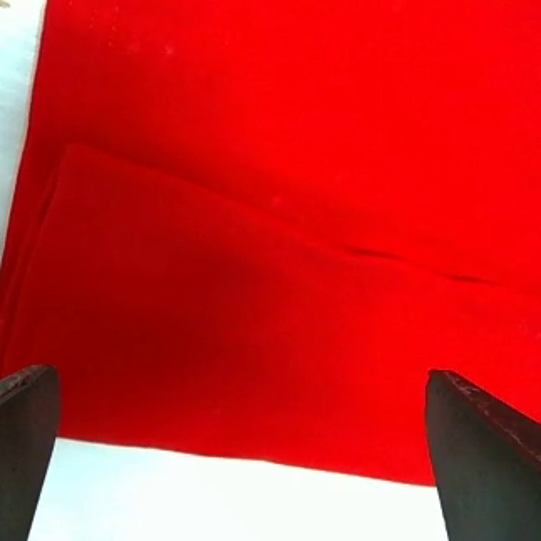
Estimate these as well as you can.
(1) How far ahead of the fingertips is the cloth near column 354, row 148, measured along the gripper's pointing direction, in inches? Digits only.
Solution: 3.9
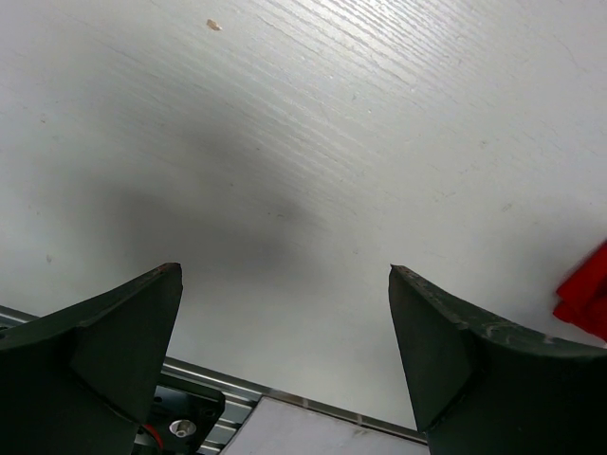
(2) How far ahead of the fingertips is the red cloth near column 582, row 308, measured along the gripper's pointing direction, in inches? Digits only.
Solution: 1.8
